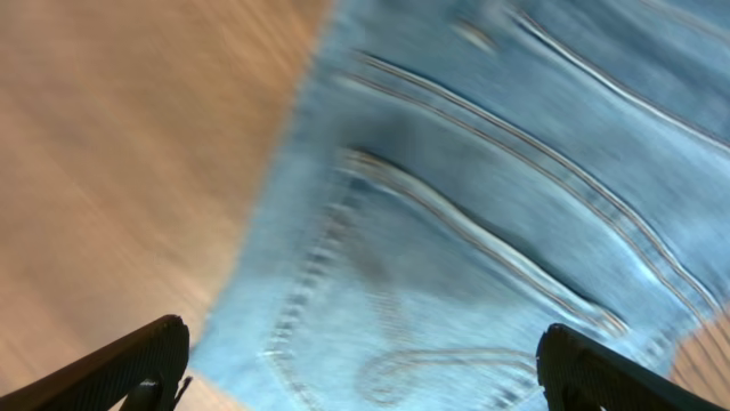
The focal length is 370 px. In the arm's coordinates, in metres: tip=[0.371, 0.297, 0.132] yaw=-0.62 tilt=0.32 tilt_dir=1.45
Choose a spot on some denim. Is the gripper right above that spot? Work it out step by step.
Denim: at (483, 125)
Where the gripper would land: (396, 234)
Error right in the picture ≈ 0.041 m
Error up in the picture ≈ 0.058 m
Picture right, in the arm's axes = (cos(yaw), sin(yaw)) = (cos(-0.62), sin(-0.62)) = (0.814, -0.581)
Picture up, in the arm's axes = (-sin(yaw), cos(yaw)) = (0.581, 0.814)
Move = error right * picture right + error up * picture up = 0.041 * (0.814, -0.581) + 0.058 * (0.581, 0.814) = (0.067, 0.023) m
New position = tip + move = (0.371, 0.297) + (0.067, 0.023) = (0.438, 0.320) m
Distance to move = sqrt(0.067^2 + 0.023^2) = 0.071 m
Lined up (within 0.02 m)? 0.071 >= 0.02, so no
